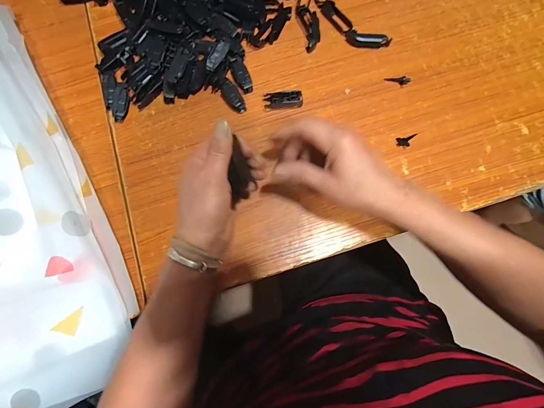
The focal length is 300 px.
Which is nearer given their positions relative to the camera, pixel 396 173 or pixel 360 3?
pixel 396 173

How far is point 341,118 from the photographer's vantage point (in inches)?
15.20

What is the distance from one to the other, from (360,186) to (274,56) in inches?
9.11

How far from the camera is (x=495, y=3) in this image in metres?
0.416

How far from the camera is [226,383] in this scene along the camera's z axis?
387 mm

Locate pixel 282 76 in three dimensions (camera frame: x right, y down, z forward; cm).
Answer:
(1.3, -17.1, 40.0)

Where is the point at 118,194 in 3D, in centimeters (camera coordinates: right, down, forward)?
(-18.9, -1.2, 36.6)

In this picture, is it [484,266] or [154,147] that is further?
[154,147]

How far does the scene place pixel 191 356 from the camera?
0.933 feet

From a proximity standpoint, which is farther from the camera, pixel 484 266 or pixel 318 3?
pixel 318 3

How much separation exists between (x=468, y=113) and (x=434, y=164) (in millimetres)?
85

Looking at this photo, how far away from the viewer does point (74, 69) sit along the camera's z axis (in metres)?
0.402

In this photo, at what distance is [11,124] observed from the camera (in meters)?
0.335

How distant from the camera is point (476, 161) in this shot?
0.375m

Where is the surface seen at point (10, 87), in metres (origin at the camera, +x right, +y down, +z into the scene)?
(-0.325, -0.145, 0.359)

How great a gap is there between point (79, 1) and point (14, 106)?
0.187 meters

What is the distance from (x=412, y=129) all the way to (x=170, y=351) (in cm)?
36.3

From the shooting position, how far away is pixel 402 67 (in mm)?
400

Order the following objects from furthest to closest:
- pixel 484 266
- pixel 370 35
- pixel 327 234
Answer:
pixel 370 35 → pixel 327 234 → pixel 484 266

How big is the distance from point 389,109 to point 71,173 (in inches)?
16.10

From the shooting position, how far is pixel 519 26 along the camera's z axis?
408 millimetres

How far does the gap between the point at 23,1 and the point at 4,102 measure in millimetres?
196

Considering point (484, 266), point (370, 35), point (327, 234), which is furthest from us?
point (370, 35)
